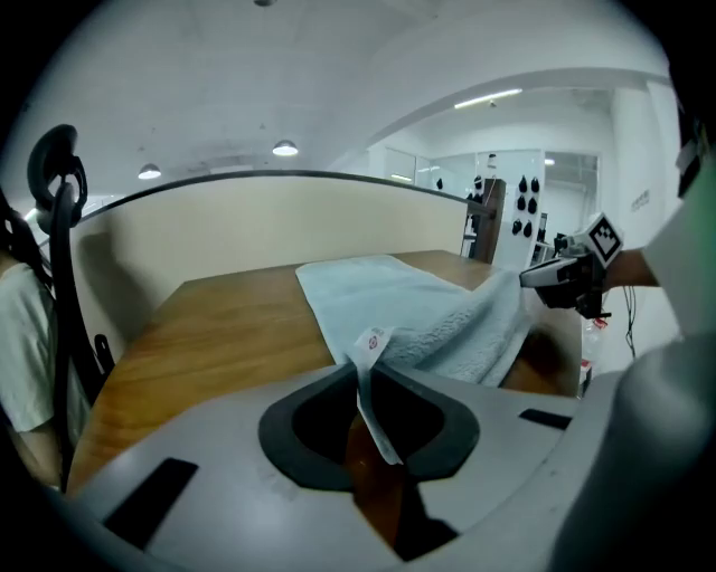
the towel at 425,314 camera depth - 0.253 metres.
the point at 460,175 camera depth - 2.884 metres.
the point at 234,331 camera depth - 0.203 metres.
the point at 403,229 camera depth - 0.627 metres.
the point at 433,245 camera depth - 0.737 metres.
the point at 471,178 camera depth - 2.691 metres.
